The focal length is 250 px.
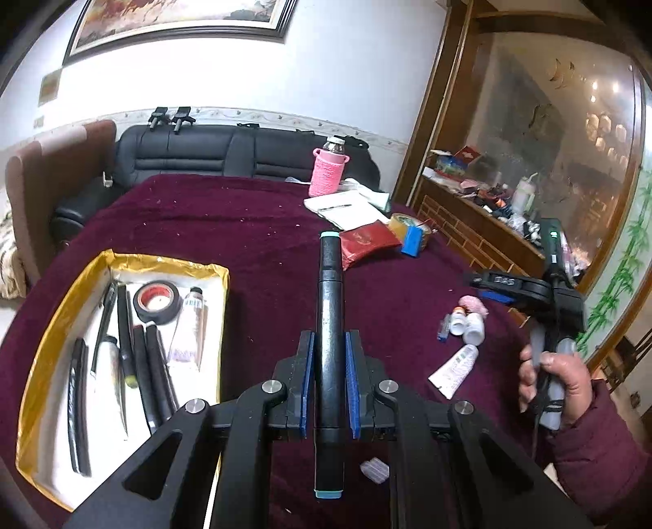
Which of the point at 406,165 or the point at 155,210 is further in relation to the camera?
the point at 406,165

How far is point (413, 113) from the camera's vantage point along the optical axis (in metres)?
1.611

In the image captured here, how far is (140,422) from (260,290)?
226mm

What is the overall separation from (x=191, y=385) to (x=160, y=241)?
0.276 meters

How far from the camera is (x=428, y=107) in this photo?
1364mm

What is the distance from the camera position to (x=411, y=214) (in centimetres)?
79.0

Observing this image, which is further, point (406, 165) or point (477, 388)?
point (406, 165)

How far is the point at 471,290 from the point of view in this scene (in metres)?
0.482

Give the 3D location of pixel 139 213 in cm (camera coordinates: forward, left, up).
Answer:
(40.1, 38.9, 13.1)

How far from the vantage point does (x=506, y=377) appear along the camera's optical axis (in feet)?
0.945

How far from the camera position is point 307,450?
0.175m

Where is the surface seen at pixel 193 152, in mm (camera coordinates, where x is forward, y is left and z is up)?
(1197, 789, 734)

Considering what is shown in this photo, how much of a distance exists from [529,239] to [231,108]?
6.065ft

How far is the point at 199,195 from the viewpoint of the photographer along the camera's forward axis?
0.535 metres

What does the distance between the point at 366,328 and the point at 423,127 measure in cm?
171.6

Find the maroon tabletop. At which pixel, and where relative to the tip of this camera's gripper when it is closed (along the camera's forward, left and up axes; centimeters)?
(253,243), offset (28.7, 12.7, 9.1)

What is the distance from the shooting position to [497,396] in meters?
0.258

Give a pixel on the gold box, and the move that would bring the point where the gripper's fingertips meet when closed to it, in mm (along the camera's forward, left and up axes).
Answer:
[122,349], offset (45, 199, -37)

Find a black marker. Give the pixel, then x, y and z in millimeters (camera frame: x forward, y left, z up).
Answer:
(329, 325), at (117, -1, -23)

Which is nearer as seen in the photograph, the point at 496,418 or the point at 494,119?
the point at 496,418
